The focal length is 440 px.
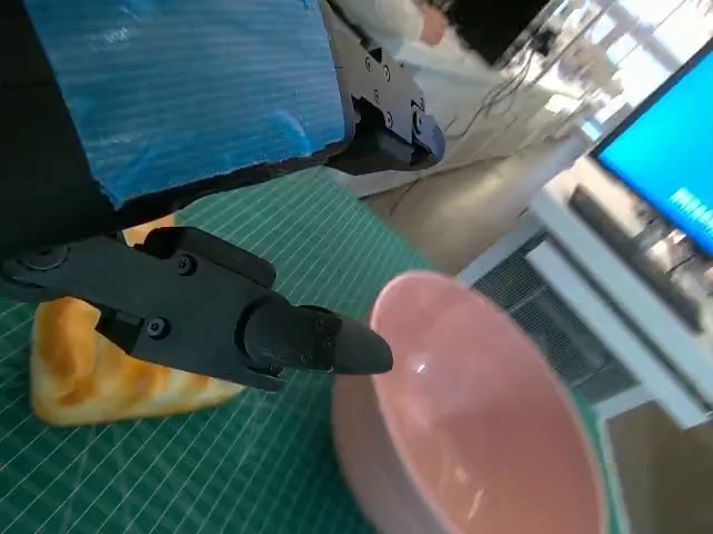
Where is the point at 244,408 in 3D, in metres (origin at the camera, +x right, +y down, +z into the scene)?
(-0.068, 0.086, 0.268)

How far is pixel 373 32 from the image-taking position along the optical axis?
2.863 feet

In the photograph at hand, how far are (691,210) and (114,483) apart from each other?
3.510 feet

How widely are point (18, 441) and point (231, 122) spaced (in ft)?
0.69

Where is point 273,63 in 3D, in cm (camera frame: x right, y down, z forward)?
(-1.3, -3.2, 6.7)

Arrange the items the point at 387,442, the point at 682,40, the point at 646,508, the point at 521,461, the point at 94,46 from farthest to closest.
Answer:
the point at 682,40 → the point at 646,508 → the point at 521,461 → the point at 387,442 → the point at 94,46

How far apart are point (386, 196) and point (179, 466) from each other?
5.217 ft

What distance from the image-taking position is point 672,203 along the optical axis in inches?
34.69

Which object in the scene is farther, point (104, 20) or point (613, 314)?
point (613, 314)

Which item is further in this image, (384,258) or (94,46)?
(384,258)

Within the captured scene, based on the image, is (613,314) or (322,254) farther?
(613,314)

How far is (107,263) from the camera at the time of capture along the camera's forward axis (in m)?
0.07

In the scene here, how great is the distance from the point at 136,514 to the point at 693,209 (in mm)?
1065

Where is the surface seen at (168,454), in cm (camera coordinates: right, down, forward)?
(-9.7, 9.6, 22.6)

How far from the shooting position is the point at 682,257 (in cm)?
128.2

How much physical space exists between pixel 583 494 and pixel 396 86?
29.1 centimetres

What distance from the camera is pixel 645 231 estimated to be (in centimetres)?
105.2

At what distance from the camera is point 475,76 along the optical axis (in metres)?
1.29

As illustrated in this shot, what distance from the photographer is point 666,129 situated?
81.3 cm

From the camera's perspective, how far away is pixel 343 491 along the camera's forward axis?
0.899 feet

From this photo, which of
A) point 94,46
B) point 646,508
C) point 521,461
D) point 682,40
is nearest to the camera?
point 94,46

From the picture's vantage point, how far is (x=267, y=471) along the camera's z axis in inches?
9.94

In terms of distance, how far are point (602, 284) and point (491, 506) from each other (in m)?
0.81
